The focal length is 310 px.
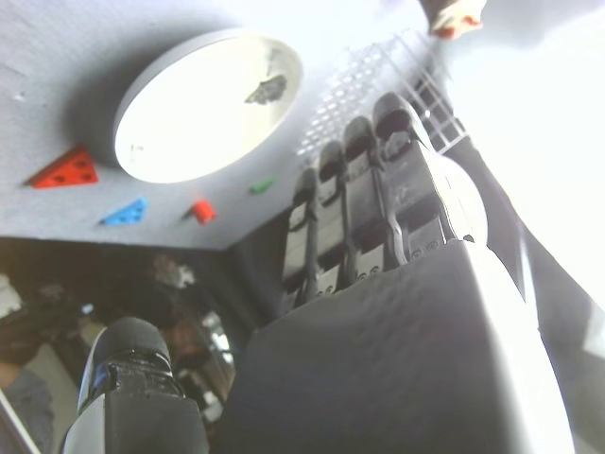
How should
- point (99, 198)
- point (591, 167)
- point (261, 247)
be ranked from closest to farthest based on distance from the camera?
point (99, 198)
point (591, 167)
point (261, 247)

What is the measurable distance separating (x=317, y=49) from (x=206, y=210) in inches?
12.04

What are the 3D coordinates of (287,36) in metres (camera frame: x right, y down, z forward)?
(-0.034, -0.193, 0.290)

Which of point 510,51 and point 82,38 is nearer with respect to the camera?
point 82,38

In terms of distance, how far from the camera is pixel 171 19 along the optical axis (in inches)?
8.19

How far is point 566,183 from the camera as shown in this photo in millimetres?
504

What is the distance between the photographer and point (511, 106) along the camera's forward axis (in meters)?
0.500

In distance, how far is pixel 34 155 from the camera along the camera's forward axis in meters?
0.233

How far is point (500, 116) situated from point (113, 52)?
55.0cm

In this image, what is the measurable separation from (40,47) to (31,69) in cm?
1.6

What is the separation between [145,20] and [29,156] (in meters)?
0.138

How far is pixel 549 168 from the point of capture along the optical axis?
511 millimetres

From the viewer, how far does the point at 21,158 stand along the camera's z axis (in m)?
0.227

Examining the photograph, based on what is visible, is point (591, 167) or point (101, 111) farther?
point (591, 167)

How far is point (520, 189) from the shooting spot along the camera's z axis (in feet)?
1.861

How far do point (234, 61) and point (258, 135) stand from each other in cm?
11.1

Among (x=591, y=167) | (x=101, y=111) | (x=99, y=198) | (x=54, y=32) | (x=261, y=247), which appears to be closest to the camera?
(x=54, y=32)

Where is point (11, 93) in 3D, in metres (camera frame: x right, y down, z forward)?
(-0.190, -0.091, 0.182)

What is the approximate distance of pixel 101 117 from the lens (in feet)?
0.801

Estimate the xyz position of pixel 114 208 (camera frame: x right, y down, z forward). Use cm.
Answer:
(-25.4, -4.1, 37.7)

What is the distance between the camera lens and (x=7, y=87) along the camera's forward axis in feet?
0.581

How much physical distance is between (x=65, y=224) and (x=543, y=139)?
2.209 feet
